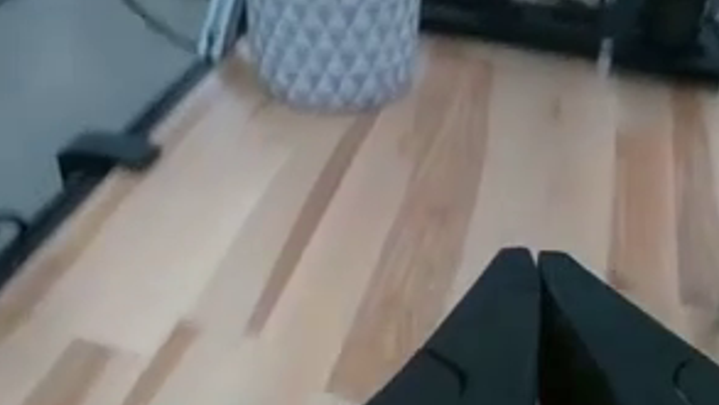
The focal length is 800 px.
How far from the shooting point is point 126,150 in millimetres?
542

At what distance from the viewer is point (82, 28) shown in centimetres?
249.8

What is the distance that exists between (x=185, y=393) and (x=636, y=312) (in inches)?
13.63

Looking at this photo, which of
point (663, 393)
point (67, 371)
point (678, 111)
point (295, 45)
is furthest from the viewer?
point (678, 111)

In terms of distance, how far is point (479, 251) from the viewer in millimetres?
481

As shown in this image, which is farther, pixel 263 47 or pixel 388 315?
pixel 263 47

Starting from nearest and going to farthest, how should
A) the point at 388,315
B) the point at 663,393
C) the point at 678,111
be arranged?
the point at 663,393
the point at 388,315
the point at 678,111

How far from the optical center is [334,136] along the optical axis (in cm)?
57.6

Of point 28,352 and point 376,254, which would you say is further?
point 376,254

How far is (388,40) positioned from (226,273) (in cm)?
21.6

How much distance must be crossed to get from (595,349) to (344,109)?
1.740 feet

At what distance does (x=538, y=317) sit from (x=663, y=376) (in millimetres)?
18

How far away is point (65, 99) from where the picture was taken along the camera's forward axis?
2.172 m

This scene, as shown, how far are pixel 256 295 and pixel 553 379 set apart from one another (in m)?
0.374

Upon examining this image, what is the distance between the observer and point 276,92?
61.1cm

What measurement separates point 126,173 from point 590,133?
0.330m

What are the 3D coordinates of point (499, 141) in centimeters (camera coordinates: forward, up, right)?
(57.7, 4.5, 10.3)

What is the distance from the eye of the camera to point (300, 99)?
1.951 ft

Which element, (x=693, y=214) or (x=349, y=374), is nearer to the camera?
(x=349, y=374)

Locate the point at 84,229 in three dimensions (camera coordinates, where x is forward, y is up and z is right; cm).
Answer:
(49.1, -1.5, -15.9)

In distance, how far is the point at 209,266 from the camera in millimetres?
468

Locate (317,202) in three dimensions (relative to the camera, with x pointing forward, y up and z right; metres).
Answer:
(0.514, 0.001, -0.025)

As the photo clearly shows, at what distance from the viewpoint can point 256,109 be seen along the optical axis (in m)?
0.600
